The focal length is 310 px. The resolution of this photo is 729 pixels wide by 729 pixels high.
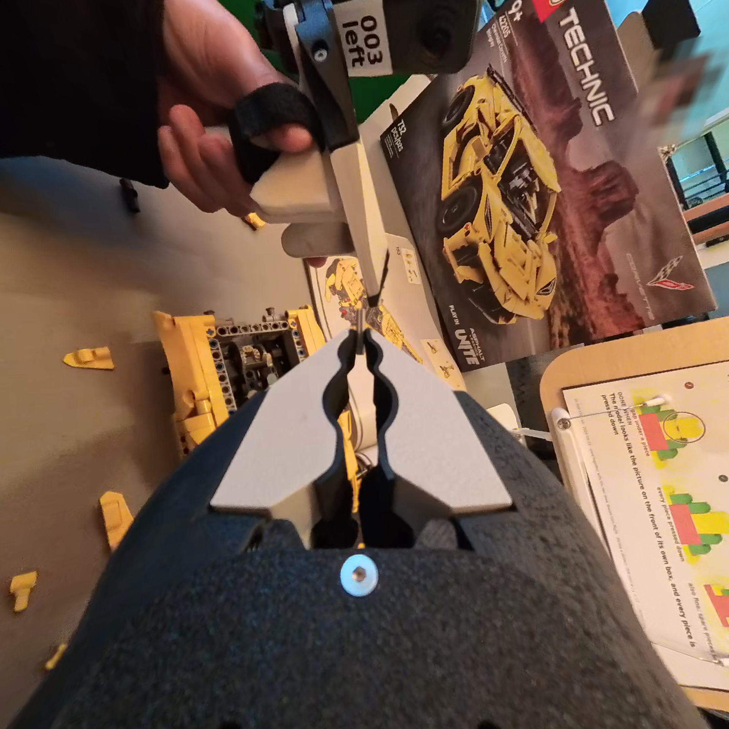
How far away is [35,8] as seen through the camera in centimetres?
13.0

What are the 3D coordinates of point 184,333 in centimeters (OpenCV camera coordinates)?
(-11.3, -1.9, 19.1)

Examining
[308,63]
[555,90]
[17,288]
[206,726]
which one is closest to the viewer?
[206,726]

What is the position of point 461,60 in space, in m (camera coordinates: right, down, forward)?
(0.058, -0.181, 0.182)

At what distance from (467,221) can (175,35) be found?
1.136ft

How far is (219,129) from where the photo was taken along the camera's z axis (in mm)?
169

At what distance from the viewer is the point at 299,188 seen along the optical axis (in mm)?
146

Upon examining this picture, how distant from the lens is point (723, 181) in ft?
10.316

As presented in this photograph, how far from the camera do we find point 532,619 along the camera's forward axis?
4.5 centimetres

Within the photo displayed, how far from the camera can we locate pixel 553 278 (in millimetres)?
357

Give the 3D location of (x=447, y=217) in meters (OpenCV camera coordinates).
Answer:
(0.115, -0.203, 0.421)

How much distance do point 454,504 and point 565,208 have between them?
1.288 feet

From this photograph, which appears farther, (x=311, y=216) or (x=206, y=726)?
(x=311, y=216)

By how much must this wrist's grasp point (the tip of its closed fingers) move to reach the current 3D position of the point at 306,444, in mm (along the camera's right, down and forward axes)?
(-14, 35, -75)

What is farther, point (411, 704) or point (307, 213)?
point (307, 213)

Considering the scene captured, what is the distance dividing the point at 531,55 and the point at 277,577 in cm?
49.6

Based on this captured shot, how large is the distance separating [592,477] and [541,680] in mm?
359

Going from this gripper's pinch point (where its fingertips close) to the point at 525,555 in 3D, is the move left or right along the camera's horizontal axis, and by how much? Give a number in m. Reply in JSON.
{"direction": "right", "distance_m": 0.030}

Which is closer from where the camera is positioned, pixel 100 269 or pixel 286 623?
pixel 286 623

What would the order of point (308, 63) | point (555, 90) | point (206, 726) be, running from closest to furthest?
point (206, 726)
point (308, 63)
point (555, 90)

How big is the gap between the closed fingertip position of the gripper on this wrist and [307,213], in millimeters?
64

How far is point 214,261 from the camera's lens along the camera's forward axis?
0.863 feet

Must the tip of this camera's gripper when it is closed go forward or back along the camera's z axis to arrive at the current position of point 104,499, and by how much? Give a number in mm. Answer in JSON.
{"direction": "forward", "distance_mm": 31}

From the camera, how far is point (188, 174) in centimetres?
17.3

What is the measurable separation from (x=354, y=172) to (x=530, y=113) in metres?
0.336

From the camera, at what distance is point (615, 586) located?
5.2cm

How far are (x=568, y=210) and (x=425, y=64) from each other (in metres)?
0.237
